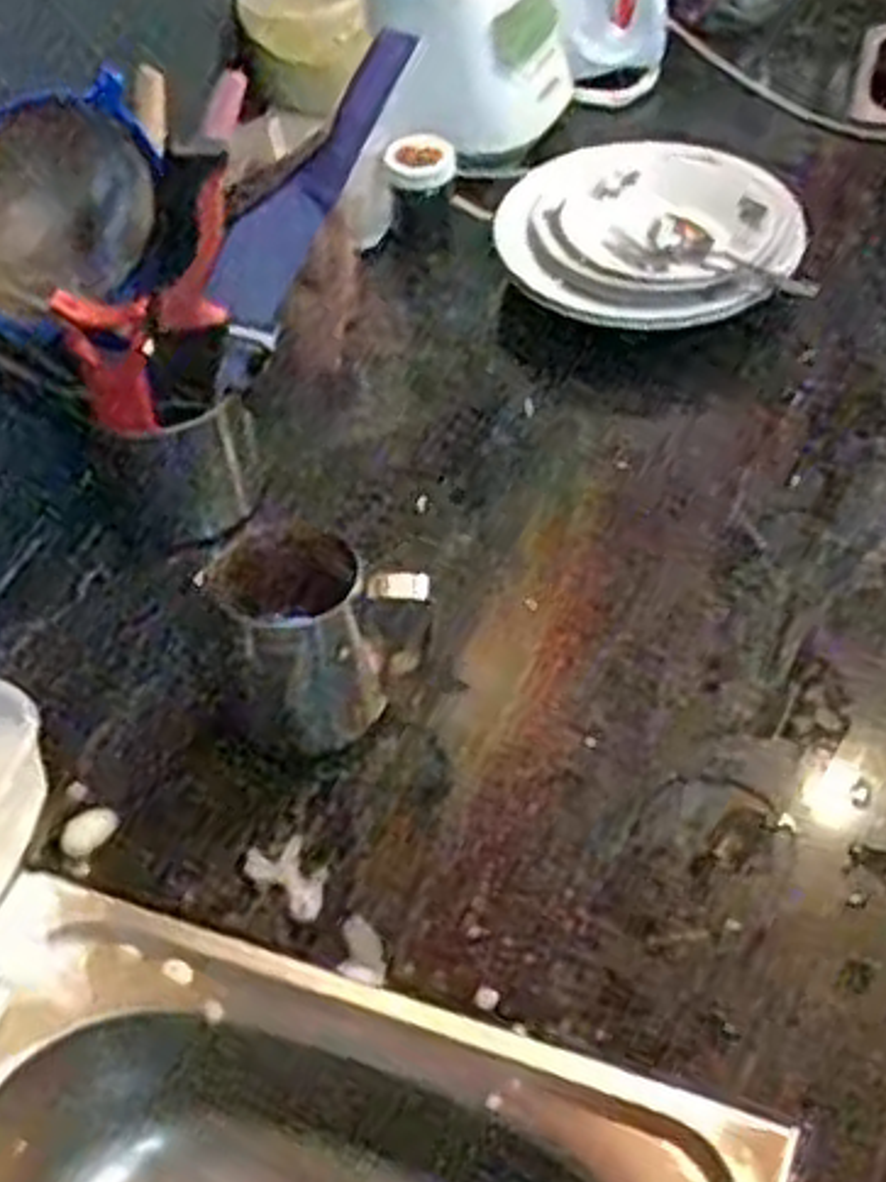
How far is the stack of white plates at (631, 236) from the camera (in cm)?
103.7
